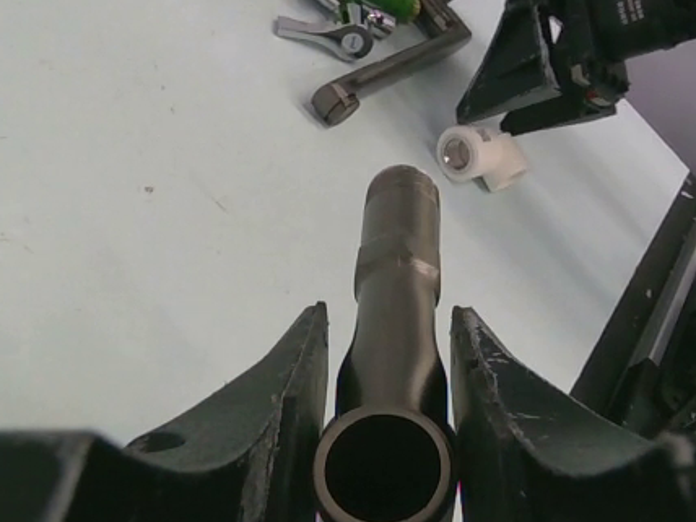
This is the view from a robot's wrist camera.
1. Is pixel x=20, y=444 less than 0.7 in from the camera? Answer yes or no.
No
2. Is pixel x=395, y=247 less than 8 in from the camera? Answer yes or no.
Yes
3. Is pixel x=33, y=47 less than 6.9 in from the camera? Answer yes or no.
No
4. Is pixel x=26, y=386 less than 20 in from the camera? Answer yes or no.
Yes
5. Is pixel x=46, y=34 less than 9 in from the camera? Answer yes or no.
No
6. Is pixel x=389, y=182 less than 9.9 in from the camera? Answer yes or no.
Yes
